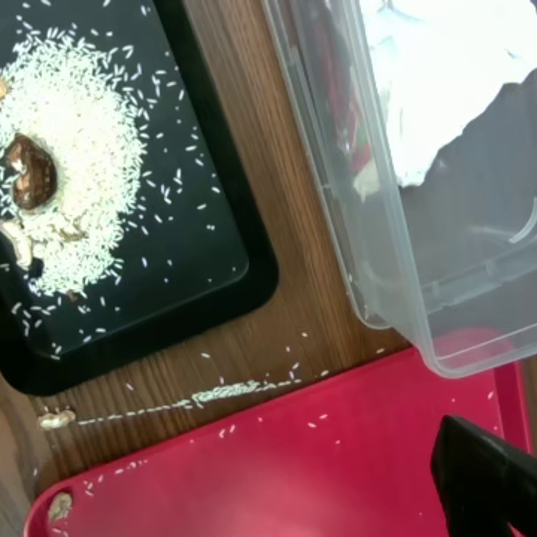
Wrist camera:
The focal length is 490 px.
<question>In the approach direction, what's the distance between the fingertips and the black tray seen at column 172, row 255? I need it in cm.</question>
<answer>Looks like 23.8 centimeters.</answer>
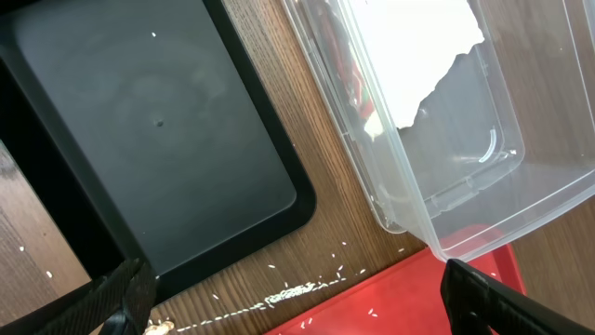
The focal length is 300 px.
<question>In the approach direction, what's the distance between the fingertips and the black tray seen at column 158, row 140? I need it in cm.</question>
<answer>Looks like 18.2 centimeters.</answer>
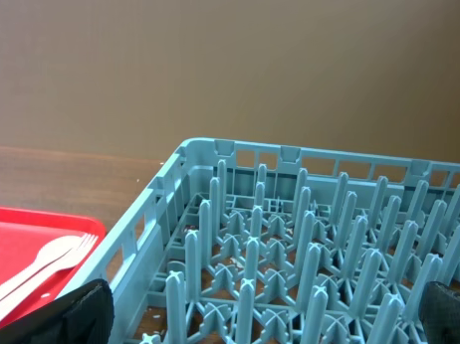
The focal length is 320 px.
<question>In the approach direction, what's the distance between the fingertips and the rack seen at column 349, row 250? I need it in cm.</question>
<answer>Looks like 22.5 centimeters.</answer>
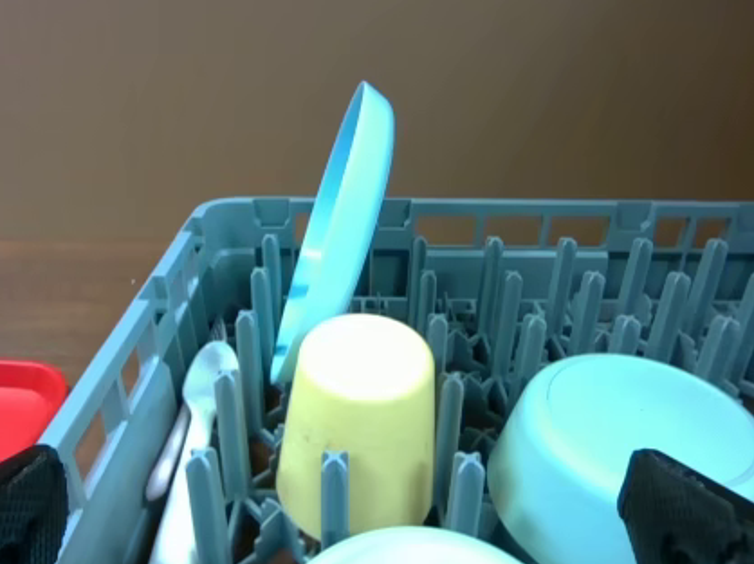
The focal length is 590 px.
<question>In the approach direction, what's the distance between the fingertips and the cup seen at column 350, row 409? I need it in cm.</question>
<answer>Looks like 10.9 centimeters.</answer>
